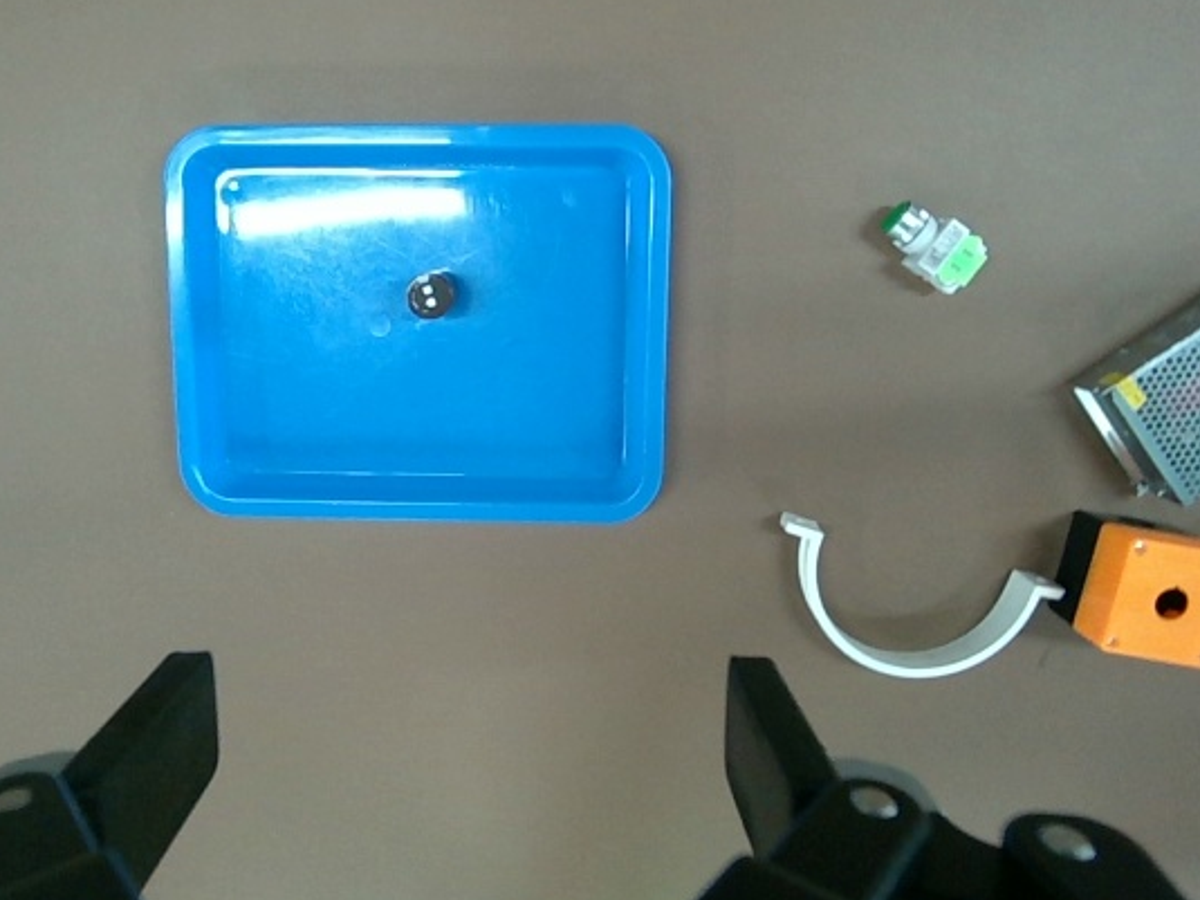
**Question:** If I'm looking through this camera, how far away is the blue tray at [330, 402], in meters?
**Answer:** 0.62

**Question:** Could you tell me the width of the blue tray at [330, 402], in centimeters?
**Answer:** 33

